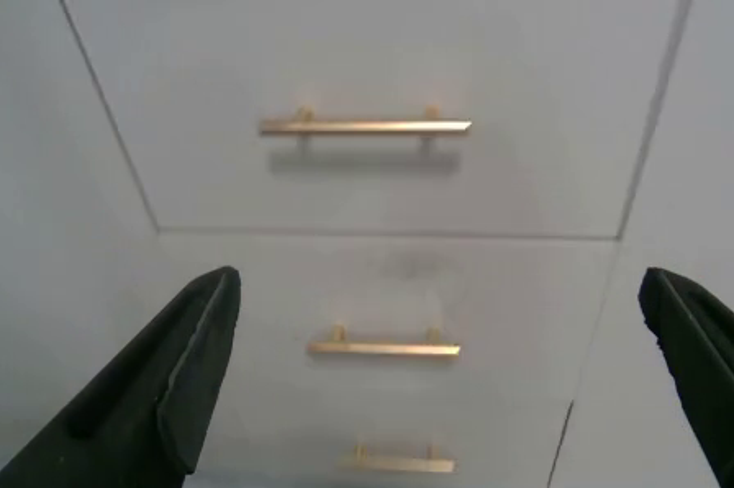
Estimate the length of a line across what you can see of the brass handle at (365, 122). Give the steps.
Real size ≈ 14.8 cm
Edges: (261, 122), (471, 122)
Apparent size = 471 − 261 = 210 px
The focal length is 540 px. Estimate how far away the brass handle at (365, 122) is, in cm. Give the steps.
Distance from the camera = focal length × real size / apparent size = 540 × 14.8 / 210 = 38.1 cm
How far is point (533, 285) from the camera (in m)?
0.508
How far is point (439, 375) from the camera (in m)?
0.610
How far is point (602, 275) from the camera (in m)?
0.494
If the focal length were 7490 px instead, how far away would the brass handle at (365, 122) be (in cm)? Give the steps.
Distance from the camera = focal length × real size / apparent size = 7490 × 14.8 / 210 = 527.9 cm
